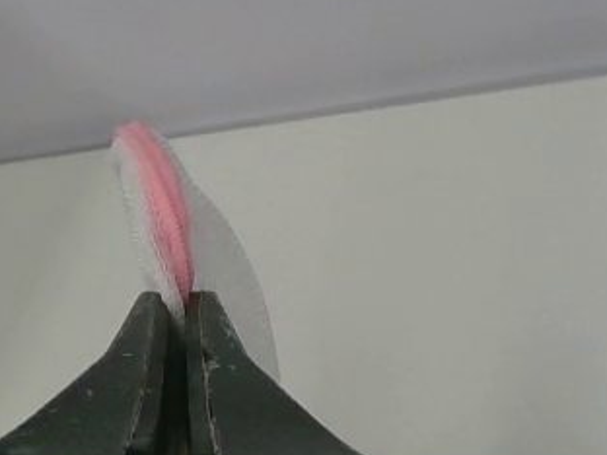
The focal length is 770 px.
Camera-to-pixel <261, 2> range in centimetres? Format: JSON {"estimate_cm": 71.3}
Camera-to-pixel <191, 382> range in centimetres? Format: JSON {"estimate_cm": 10.0}
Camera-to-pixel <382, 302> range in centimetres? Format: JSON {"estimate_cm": 58.1}
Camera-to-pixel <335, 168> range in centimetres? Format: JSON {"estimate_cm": 70.7}
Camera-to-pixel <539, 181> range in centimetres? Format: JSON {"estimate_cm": 60.6}
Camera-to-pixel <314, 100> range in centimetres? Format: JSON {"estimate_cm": 79.5}
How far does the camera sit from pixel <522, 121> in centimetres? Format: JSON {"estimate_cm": 65.8}
